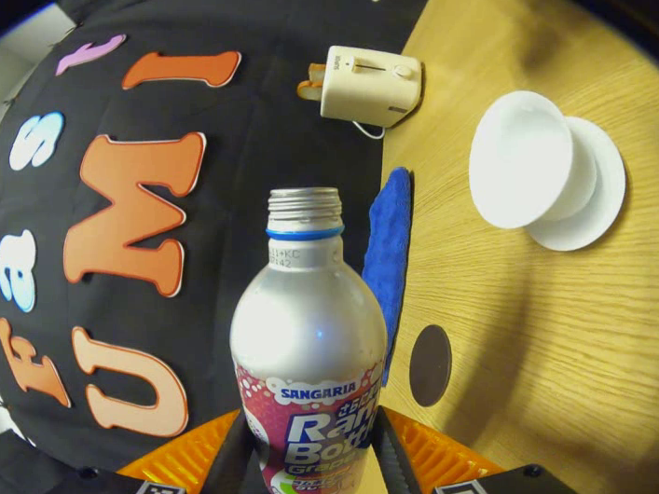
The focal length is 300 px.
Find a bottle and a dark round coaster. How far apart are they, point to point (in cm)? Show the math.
Bottle: pixel (308, 322), depth: about 8.8 cm
Dark round coaster: pixel (432, 349), depth: about 28.1 cm
Difference across the image: about 14.1 cm
Depth difference = 28.1 - 8.8 = 19.3 cm
Distance = sqrt(difference across the image^2 + depth difference^2) = sqrt(14.1^2 + 19.3^2) = 23.9 cm
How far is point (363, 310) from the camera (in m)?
0.096
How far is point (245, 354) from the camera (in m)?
0.095
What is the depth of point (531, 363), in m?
0.140
